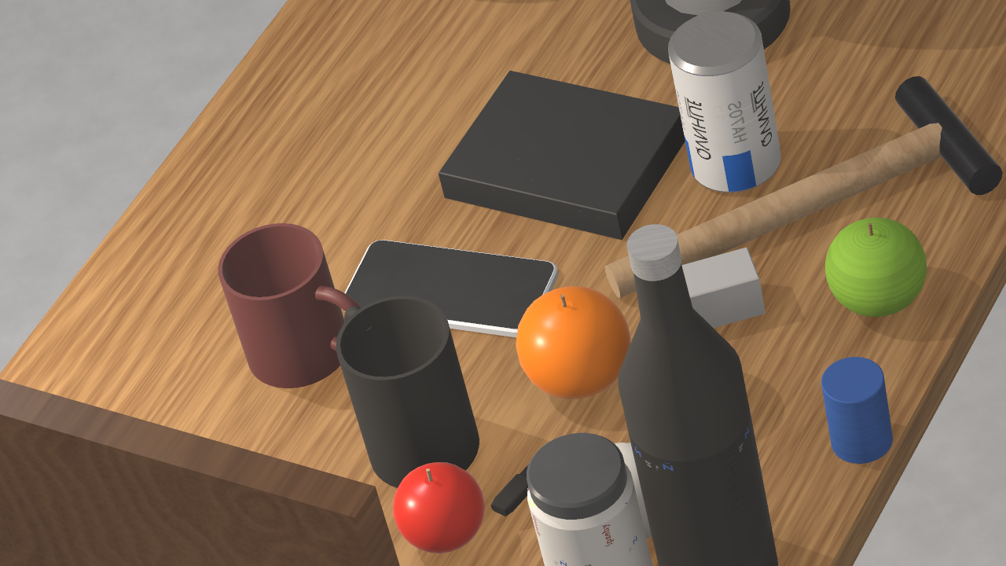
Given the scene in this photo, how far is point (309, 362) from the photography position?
7.734 feet

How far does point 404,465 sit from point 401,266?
209mm

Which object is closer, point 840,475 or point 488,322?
point 840,475

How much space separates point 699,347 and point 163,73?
6.796 feet

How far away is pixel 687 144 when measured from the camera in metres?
2.42

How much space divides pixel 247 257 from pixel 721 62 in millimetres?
357

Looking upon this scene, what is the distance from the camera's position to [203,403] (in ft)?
7.80

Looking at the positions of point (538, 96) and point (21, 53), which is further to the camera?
point (21, 53)

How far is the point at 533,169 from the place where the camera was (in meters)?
2.45

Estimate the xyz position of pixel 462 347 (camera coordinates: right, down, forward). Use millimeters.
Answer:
(-28, 45, 2370)

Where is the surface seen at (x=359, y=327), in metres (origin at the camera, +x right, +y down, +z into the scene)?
(-0.096, 0.030, 2.261)

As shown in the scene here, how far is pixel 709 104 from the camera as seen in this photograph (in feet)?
7.76

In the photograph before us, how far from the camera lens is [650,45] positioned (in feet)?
8.33

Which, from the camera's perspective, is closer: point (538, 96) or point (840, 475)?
point (840, 475)

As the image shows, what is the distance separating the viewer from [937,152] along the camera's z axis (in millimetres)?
2403

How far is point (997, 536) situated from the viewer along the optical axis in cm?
329.2

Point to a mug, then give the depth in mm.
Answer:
(284,304), 2314 mm

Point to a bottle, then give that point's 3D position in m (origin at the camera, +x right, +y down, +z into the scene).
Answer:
[690, 422], at (0.113, 0.084, 2.033)

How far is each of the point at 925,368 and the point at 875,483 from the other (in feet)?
0.35
